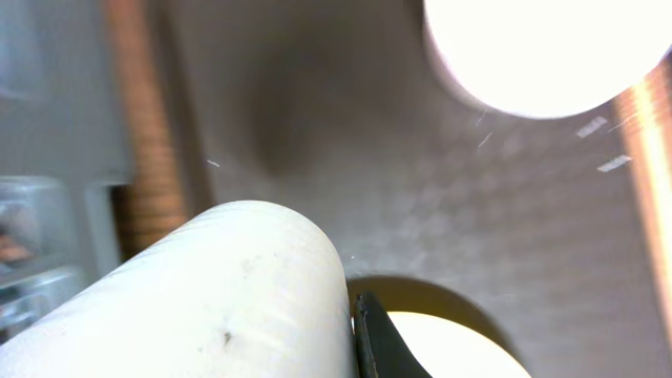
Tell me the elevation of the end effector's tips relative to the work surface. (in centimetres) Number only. 11.0
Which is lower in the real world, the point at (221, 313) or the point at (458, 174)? point at (458, 174)
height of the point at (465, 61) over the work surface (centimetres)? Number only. 4.1
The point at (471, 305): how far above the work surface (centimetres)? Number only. 0.0
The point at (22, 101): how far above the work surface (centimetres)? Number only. 6.1
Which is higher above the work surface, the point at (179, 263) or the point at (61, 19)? point at (179, 263)
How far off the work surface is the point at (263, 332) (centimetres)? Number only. 14.7
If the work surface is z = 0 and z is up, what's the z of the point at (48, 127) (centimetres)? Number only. 5.2
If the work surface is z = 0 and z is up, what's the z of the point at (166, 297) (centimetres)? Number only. 14.5
